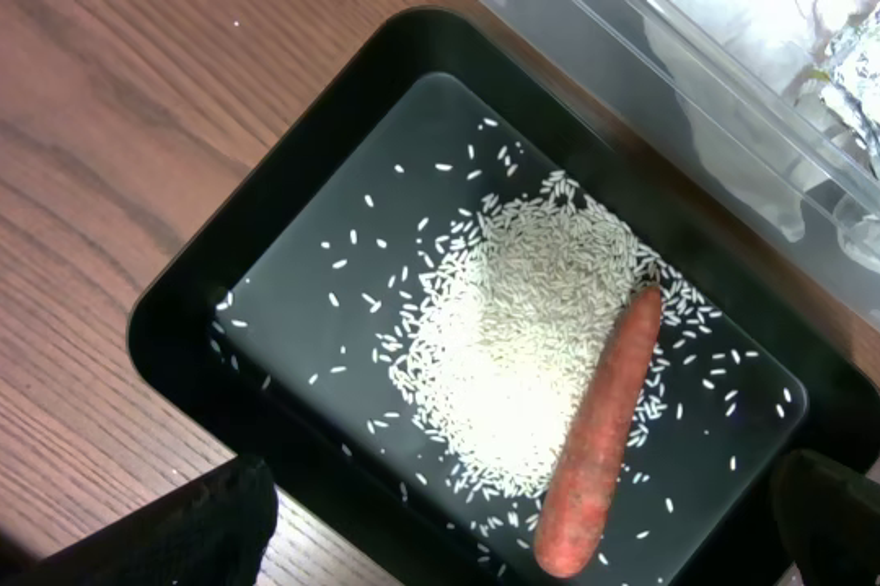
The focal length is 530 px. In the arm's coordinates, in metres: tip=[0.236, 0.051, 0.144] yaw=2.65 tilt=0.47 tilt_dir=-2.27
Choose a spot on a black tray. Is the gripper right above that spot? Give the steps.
Black tray: pixel (427, 57)
Where the gripper would land: (484, 369)
Gap right in the picture ≈ -0.027 m
Gap up in the picture ≈ 0.139 m
Picture right, in the arm's axes = (cos(yaw), sin(yaw)) = (cos(2.65), sin(2.65)) = (-0.882, 0.472)
Picture up, in the arm's axes = (-sin(yaw), cos(yaw)) = (-0.472, -0.882)
Move = gap right * picture right + gap up * picture up = -0.027 * (-0.882, 0.472) + 0.139 * (-0.472, -0.882) = (-0.042, -0.135) m
Goal = tip + move = (0.236, 0.051) + (-0.042, -0.135) = (0.194, -0.084) m
Distance to move = sqrt((-0.042)^2 + (-0.135)^2) = 0.141 m
Lined up (within 0.02 m)? 0.141 >= 0.02, so no
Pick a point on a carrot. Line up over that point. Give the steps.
Carrot: pixel (572, 520)
Where the gripper would land: (484, 369)
Gap right in the picture ≈ 0.037 m
Gap up in the picture ≈ -0.060 m
Picture right, in the arm's axes = (cos(yaw), sin(yaw)) = (cos(2.65), sin(2.65)) = (-0.882, 0.472)
Picture up, in the arm's axes = (-sin(yaw), cos(yaw)) = (-0.472, -0.882)
Move = gap right * picture right + gap up * picture up = 0.037 * (-0.882, 0.472) + (-0.060) * (-0.472, -0.882) = (-0.004, 0.070) m
Goal = tip + move = (0.236, 0.051) + (-0.004, 0.070) = (0.232, 0.121) m
Distance to move = sqrt((-0.004)^2 + 0.070^2) = 0.070 m
Already lined up (within 0.02 m)? 0.070 >= 0.02, so no
